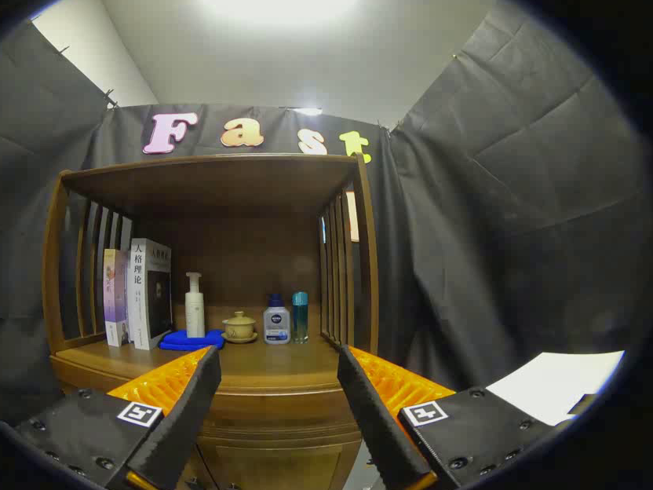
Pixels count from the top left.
- white pump bottle in frame: Yes.
- the slim teal bottle distance from viewpoint (cm): 55.7
- camera depth of pixel (450, 262) (cm): 100.4
- slatted wooden hutch pixel: (216, 182)
- small lidded teacup visible: Yes.
